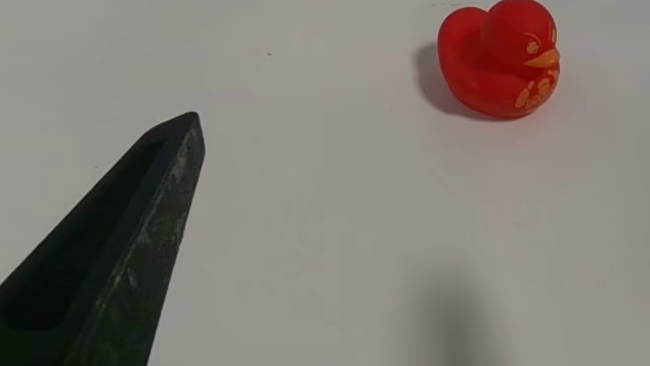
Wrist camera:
Which is at less depth: the point at (512, 103) or the point at (569, 355)?
A. the point at (569, 355)
B. the point at (512, 103)
A
the depth at the point at (482, 33)?
A. 16.5 centimeters
B. 32.9 centimeters
C. 23.3 centimeters
C
Between the point at (569, 355) and the red toy duck at (502, 57), what's the distance?
A. 19.7 centimeters
B. 10.2 centimeters
B
Next: the red toy duck at (502, 57) or the point at (162, 66), which is closer to the camera?
A. the red toy duck at (502, 57)
B. the point at (162, 66)
A
I'd like to know the distance between the point at (162, 66) and the point at (289, 272).
A. 12.3 centimeters
B. 23.0 centimeters
A
Camera-wise, the point at (630, 29) or the point at (289, 272), which is closer?
A. the point at (289, 272)
B. the point at (630, 29)
A
Say the depth of the point at (150, 250).
A. 19.4 centimeters
B. 9.9 centimeters
B
